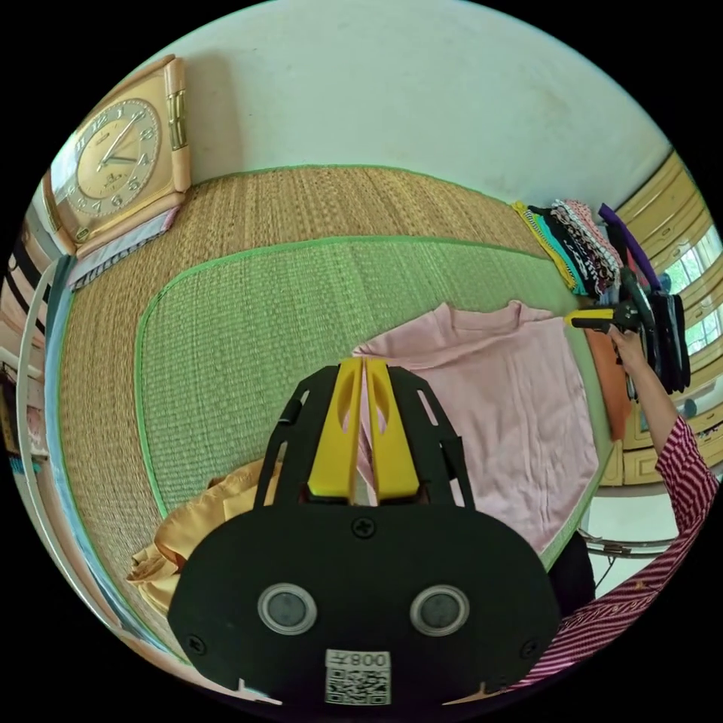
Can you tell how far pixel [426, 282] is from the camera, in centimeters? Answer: Approximately 31.7 cm.
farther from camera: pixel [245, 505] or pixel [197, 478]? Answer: Pixel [197, 478].
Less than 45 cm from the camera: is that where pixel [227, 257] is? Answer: Yes.
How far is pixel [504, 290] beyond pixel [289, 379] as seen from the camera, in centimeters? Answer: Approximately 13.8 cm.
